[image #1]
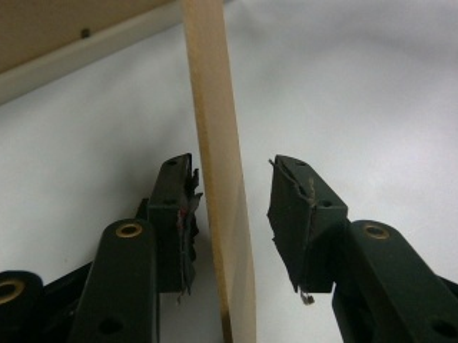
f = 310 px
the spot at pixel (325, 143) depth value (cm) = 18.2
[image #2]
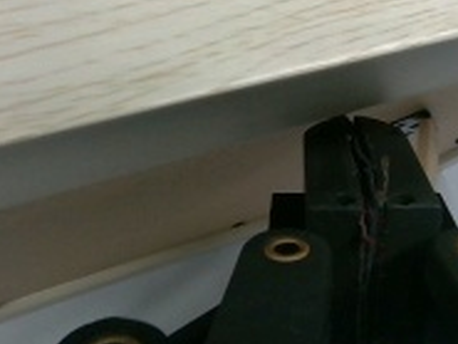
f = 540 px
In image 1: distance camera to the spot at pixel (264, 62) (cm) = 20.7
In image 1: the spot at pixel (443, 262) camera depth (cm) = 15.8
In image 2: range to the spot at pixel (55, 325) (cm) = 22.8
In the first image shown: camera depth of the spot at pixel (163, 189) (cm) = 8.3
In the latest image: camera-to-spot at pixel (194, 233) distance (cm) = 23.2
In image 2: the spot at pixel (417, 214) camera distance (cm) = 7.6
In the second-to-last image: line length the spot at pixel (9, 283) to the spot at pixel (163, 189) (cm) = 4.0
